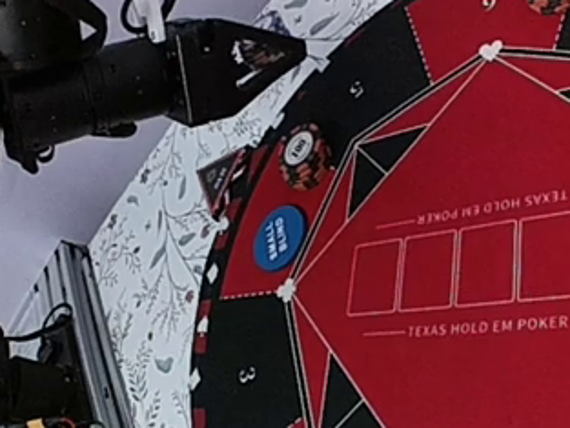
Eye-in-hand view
> How far from the camera would you say pixel (496, 321) is?
[1] 63.6 cm
[2] 29.9 cm
2
> Find the real distance, not the image one, between pixel (434, 22) and pixel (496, 321).
[1] 22.5 cm
[2] 15.9 cm
1
> In this image, is pixel (434, 22) over 73 cm away from the camera?
[1] No
[2] Yes
1
> Relative to the camera, is pixel (277, 246) farther off than pixel (408, 204)?
[1] No
[2] Yes
2
> Estimate how far from the lens pixel (106, 248) is.
[1] 94.9 cm
[2] 64.1 cm
[3] 43.3 cm
2
> Is it pixel (299, 152) or pixel (81, 73) that's closer to the camera?
[1] pixel (299, 152)
[2] pixel (81, 73)
2
